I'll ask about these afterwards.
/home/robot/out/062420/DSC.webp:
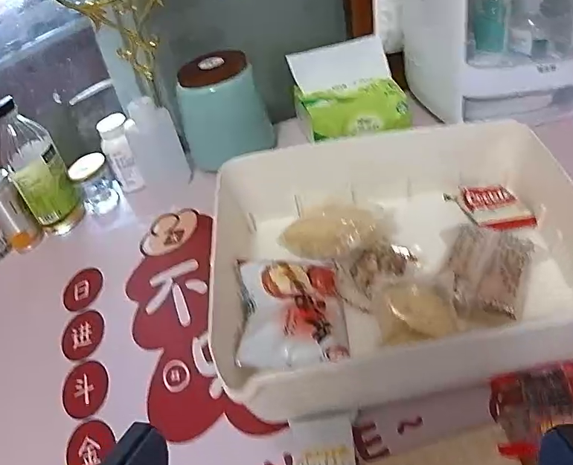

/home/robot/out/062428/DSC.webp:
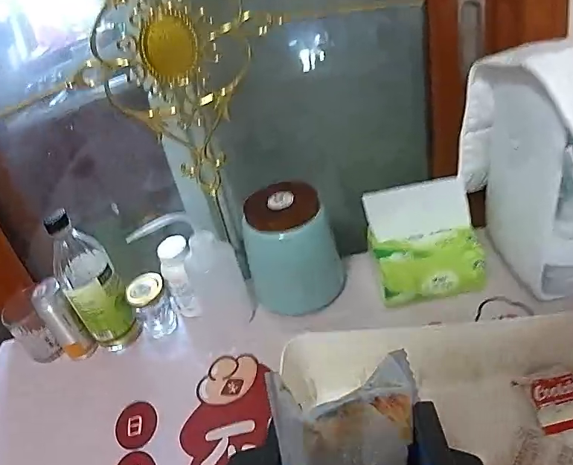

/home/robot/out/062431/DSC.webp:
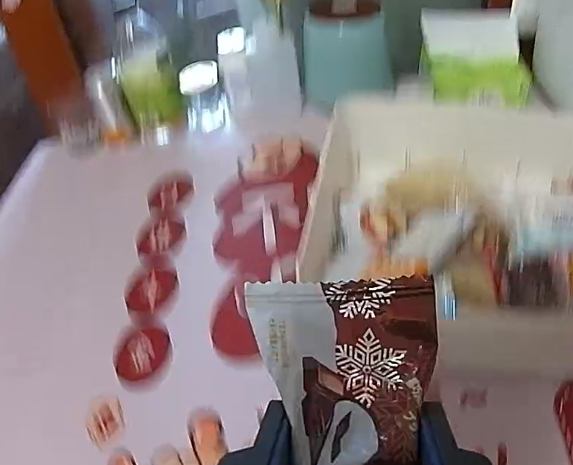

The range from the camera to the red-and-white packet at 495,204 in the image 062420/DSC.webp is 41 cm.
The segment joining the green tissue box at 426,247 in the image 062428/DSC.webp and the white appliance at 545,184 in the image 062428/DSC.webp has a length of 15 cm.
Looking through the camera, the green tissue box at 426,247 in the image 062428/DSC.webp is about 50 cm away.
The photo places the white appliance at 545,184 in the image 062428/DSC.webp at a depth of 39 cm.
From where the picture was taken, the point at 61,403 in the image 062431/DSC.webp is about 34 cm away.
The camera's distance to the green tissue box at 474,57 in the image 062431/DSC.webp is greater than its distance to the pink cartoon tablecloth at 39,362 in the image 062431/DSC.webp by 12 cm.
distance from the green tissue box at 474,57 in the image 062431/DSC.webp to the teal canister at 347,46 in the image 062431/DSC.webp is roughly 15 cm
